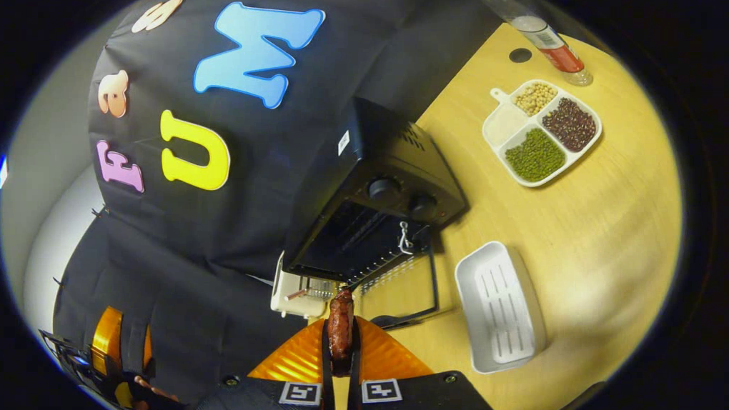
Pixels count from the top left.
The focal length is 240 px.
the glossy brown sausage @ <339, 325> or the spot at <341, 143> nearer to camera The glossy brown sausage @ <339, 325> is nearer.
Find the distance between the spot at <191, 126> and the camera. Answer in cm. It's roughly 50.5 centimetres from the lens.
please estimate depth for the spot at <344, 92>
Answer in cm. It's about 46.9 centimetres away.
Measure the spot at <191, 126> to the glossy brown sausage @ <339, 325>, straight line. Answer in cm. Around 73.3 centimetres.
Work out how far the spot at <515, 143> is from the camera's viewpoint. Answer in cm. It's about 23.8 centimetres away.
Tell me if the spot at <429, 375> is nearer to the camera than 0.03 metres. No.
